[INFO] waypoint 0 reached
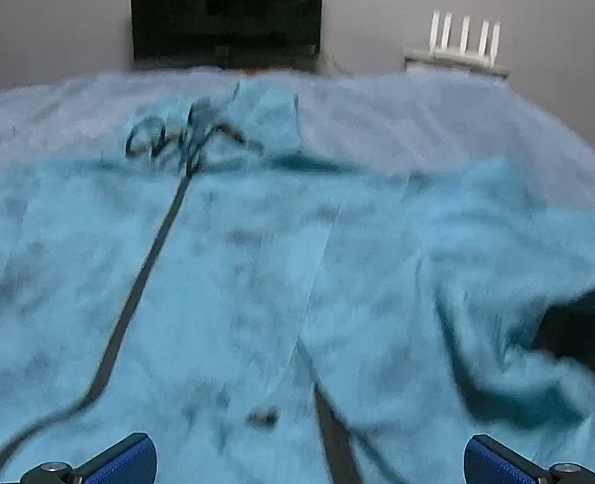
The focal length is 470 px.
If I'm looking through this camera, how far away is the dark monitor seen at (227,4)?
6.0 feet
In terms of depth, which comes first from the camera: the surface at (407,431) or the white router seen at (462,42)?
the surface at (407,431)
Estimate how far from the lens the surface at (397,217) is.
1.7 feet
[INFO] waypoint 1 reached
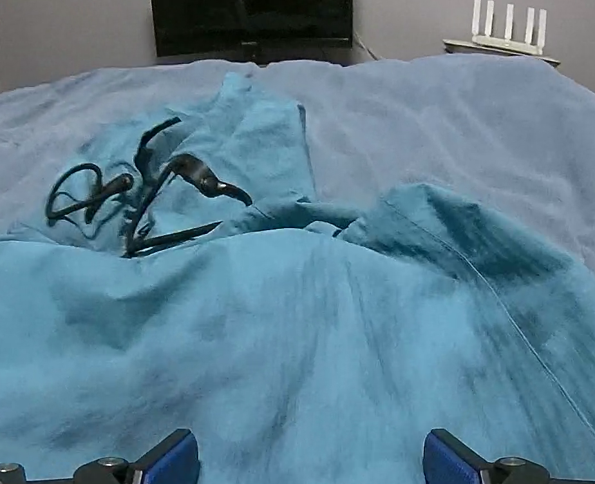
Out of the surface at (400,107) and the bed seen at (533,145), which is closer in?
the bed seen at (533,145)
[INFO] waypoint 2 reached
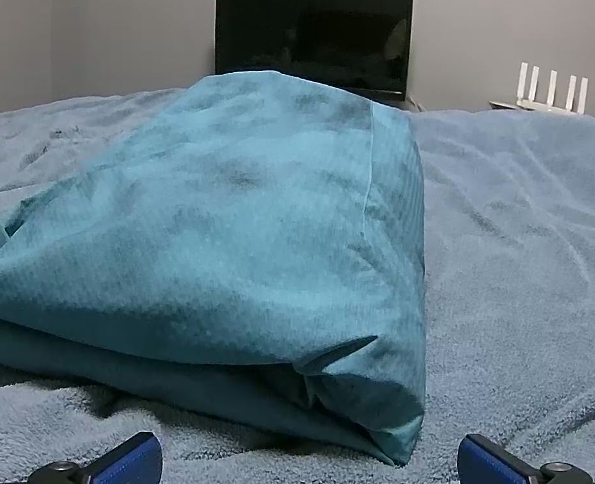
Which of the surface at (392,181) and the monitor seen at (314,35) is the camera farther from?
the monitor seen at (314,35)
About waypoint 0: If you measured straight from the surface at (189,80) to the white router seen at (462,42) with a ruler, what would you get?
4.3 feet
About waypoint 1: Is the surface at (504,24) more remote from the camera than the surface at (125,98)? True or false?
true
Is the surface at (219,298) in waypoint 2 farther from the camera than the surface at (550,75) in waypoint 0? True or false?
false
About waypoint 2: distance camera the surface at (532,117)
2.8 feet
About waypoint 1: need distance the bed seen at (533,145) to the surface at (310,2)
4.5 feet
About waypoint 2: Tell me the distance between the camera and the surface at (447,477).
0.7 feet
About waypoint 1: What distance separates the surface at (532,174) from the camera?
1.7 feet
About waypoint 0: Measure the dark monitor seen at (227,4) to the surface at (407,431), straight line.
6.4 feet
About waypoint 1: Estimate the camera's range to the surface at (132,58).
6.7 feet
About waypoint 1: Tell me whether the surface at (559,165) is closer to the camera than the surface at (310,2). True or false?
true
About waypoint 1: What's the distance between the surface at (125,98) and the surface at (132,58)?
4.4 feet
